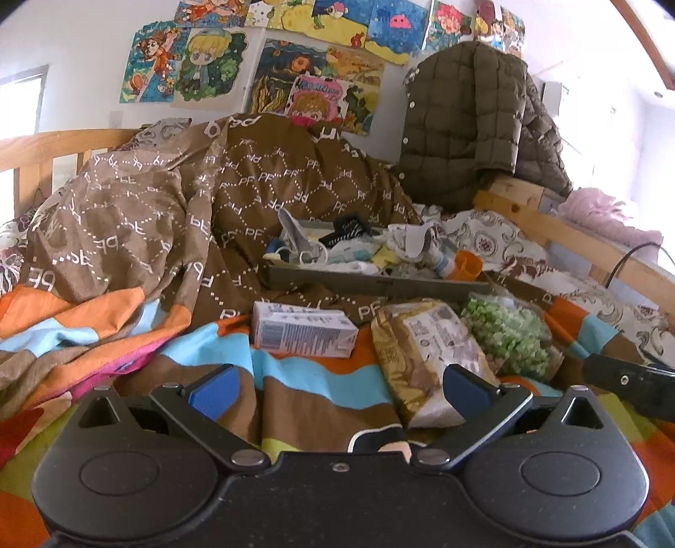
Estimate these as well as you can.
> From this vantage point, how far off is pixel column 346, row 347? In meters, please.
0.347m
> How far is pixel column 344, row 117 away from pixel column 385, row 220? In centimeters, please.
68.3cm
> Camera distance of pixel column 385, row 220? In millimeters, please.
760mm
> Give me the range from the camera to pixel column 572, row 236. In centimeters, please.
57.3cm
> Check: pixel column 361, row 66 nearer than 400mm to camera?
no
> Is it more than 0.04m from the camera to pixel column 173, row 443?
yes
